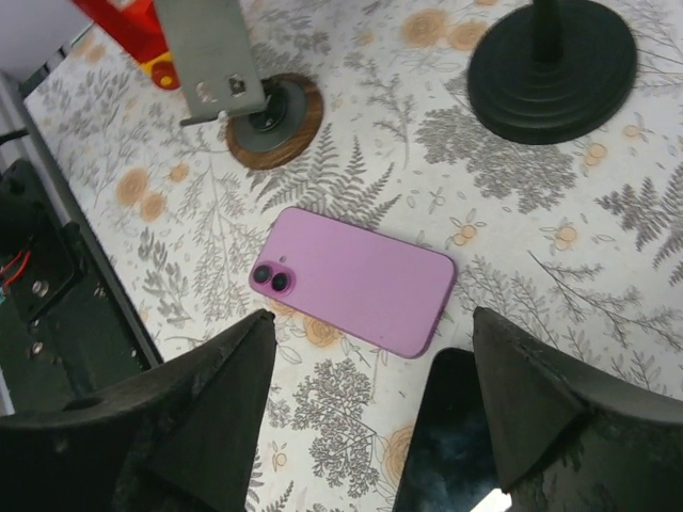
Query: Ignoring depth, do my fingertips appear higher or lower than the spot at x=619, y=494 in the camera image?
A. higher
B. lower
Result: A. higher
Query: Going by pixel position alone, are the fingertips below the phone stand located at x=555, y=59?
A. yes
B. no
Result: A. yes
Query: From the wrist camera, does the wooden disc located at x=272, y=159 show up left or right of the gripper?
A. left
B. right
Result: A. left
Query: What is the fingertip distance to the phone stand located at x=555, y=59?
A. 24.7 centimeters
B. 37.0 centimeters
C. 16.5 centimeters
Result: A. 24.7 centimeters
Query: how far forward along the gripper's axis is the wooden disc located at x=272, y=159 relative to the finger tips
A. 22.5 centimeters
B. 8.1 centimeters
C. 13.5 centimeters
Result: A. 22.5 centimeters
